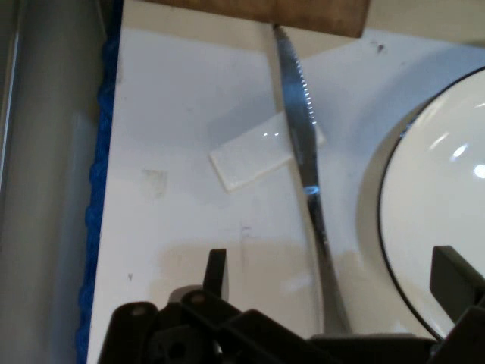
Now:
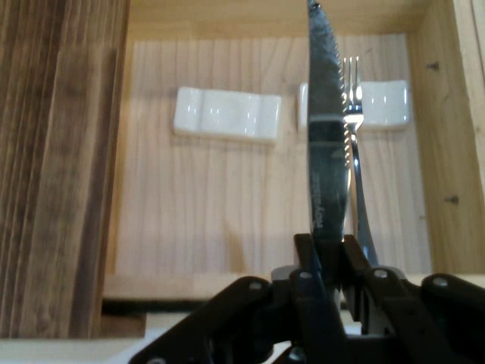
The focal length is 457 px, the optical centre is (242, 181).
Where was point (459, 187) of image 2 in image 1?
out of view
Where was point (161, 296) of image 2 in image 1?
out of view
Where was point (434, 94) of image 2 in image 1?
out of view
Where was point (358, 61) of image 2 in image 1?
out of view
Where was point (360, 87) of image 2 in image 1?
out of view
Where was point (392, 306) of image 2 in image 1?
on the gripper
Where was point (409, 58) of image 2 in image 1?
out of view
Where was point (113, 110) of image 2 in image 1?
out of view
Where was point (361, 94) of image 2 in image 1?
out of view
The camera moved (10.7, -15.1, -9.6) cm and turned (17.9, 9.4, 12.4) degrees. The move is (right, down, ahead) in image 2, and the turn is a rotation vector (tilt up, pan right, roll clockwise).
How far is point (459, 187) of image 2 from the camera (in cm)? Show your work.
Same point in image 1: out of view, so can't triangulate
Depth ≈ 37.0 cm
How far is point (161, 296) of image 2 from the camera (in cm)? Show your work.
Same point in image 1: out of view, so can't triangulate
Depth ≈ 32.4 cm
